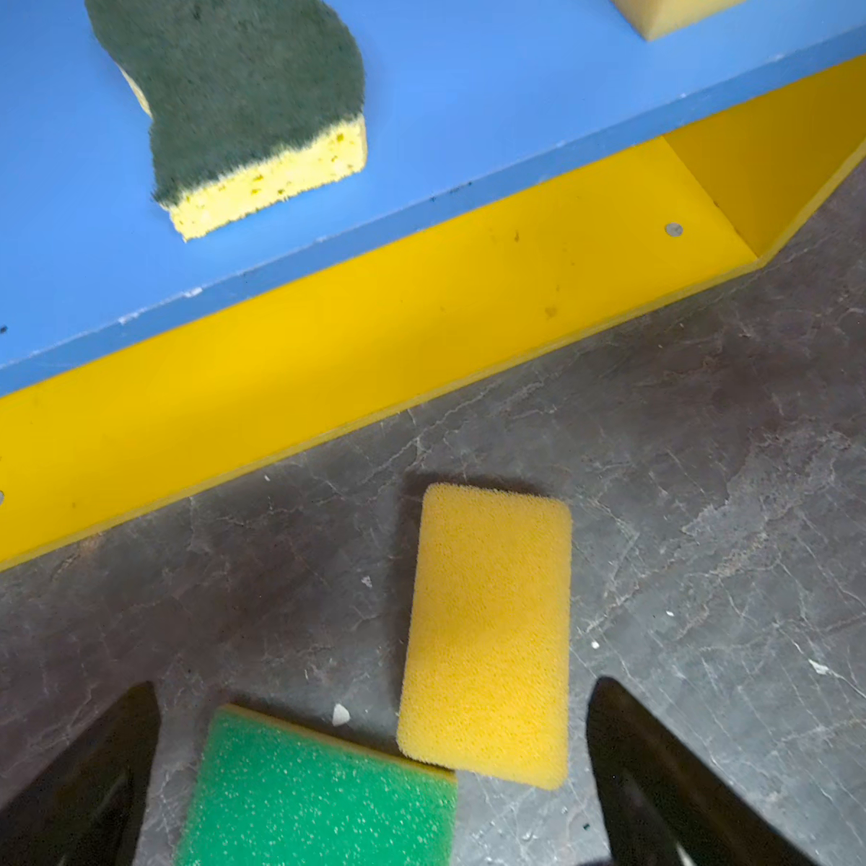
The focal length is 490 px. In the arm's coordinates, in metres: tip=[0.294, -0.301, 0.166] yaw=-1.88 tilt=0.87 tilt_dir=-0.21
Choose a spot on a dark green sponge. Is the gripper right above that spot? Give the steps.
Dark green sponge: pixel (244, 73)
Spot straight below the gripper: (406, 672)
Offset right in the image ≈ -0.037 m
Offset up in the image ≈ 0.160 m
Image right, in the arm's axes = (cos(yaw), sin(yaw)) = (cos(-1.88), sin(-1.88)) = (-0.304, -0.953)
Image up, in the arm's axes = (-sin(yaw), cos(yaw)) = (0.953, -0.304)
Move = offset right × image right + offset up × image up = -0.037 × (-0.304, -0.953) + 0.160 × (0.953, -0.304) = (0.164, -0.013) m
Target = tip + move = (0.294, -0.301) + (0.164, -0.013) = (0.458, -0.314) m
Length of the move = √(0.164² + (-0.013)²) = 0.165 m
Lined up (within 0.02 m)? 0.165 ≥ 0.02, so no
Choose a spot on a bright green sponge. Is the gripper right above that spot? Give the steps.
Bright green sponge: pixel (302, 798)
Spot straight below the gripper: (406, 672)
Offset right in the image ≈ -0.046 m
Offset up in the image ≈ -0.046 m
Image right, in the arm's axes = (cos(yaw), sin(yaw)) = (cos(-1.88), sin(-1.88)) = (-0.304, -0.953)
Image up, in the arm's axes = (-sin(yaw), cos(yaw)) = (0.953, -0.304)
Move = offset right × image right + offset up × image up = -0.046 × (-0.304, -0.953) + (-0.046) × (0.953, -0.304) = (-0.030, 0.058) m
Target = tip + move = (0.294, -0.301) + (-0.030, 0.058) = (0.264, -0.243) m
Length of the move = √((-0.030)² + 0.058²) = 0.065 m
Lined up (within 0.02 m)? 0.065 ≥ 0.02, so no
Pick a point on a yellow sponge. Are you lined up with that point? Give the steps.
Yellow sponge: pixel (485, 696)
Spot straight below the gripper: (406, 672)
Offset right in the image ≈ 0.033 m
Offset up in the image ≈ -0.008 m
Image right, in the arm's axes = (cos(yaw), sin(yaw)) = (cos(-1.88), sin(-1.88)) = (-0.304, -0.953)
Image up, in the arm's axes = (-sin(yaw), cos(yaw)) = (0.953, -0.304)
Move = offset right × image right + offset up × image up = 0.033 × (-0.304, -0.953) + (-0.008) × (0.953, -0.304) = (-0.018, -0.029) m
Target = tip + move = (0.294, -0.301) + (-0.018, -0.029) = (0.276, -0.330) m
Length of the move = √((-0.018)² + (-0.029)²) = 0.034 m
Lined up (within 0.02 m)? 0.034 ≥ 0.02, so no
